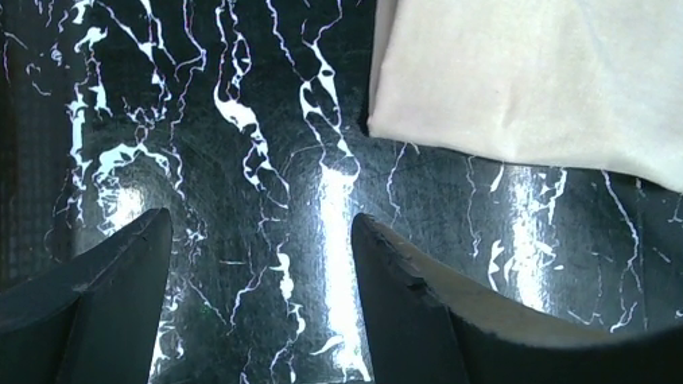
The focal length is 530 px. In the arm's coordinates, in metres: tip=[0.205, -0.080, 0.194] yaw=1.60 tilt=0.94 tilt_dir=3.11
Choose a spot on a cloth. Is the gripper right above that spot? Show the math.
Cloth: pixel (538, 24)
Where the gripper would land: (242, 211)
Gap right in the image ≈ 0.182 m
Gap up in the image ≈ 0.118 m
Image right, in the arm's axes = (cos(yaw), sin(yaw)) = (cos(1.60), sin(1.60)) = (-0.029, 1.000)
Image up, in the arm's axes = (-sin(yaw), cos(yaw)) = (-1.000, -0.029)
Move = gap right · image right + gap up · image up = 0.182 · (-0.029, 1.000) + 0.118 · (-1.000, -0.029) = (-0.123, 0.179) m
Goal = tip + move = (0.205, -0.080) + (-0.123, 0.179) = (0.082, 0.099) m
Length of the move = √((-0.123)² + 0.179²) = 0.217 m
Lined up (within 0.02 m)? 0.217 ≥ 0.02, so no
